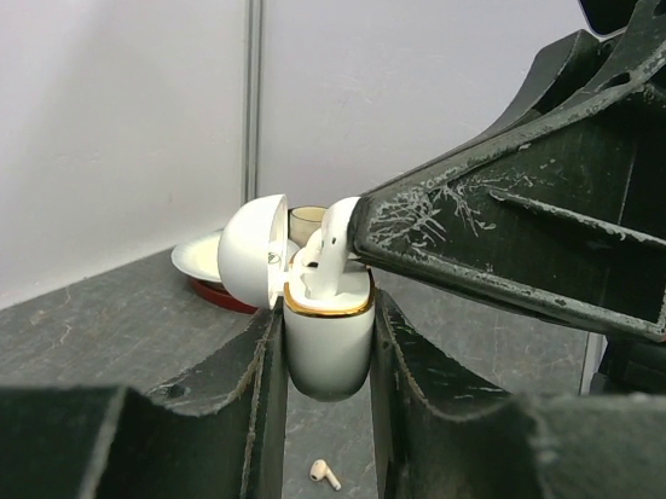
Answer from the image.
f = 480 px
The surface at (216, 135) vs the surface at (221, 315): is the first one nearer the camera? no
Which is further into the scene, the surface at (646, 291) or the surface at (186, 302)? surface at (186, 302)
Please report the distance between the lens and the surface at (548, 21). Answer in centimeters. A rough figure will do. 70
